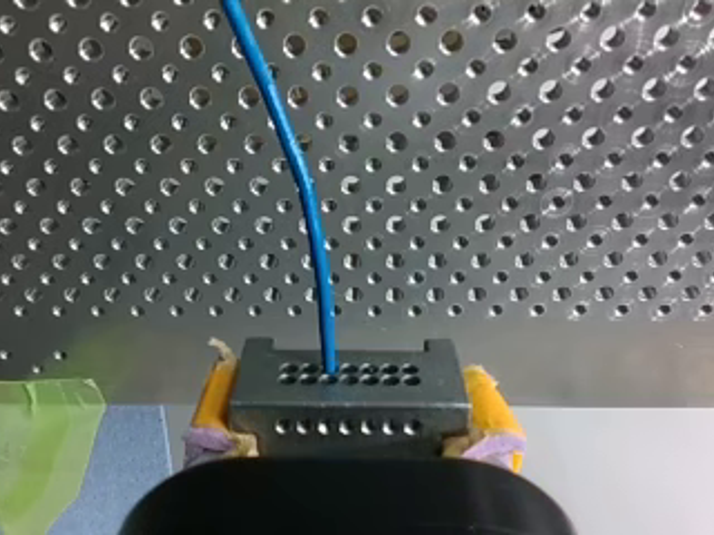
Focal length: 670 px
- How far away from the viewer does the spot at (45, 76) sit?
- 271 mm.
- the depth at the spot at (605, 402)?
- 369 mm.
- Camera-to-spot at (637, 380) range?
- 360 mm.
